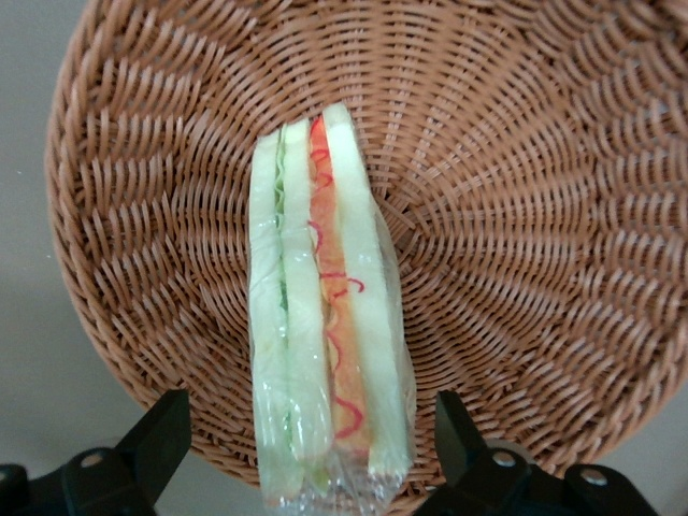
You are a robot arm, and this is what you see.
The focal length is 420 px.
claw alignment to the round reddish-brown wicker basket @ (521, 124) (cm):
9.3 right, 11.1 up
forward reach from the gripper tips to the round reddish-brown wicker basket (cm):
4.7
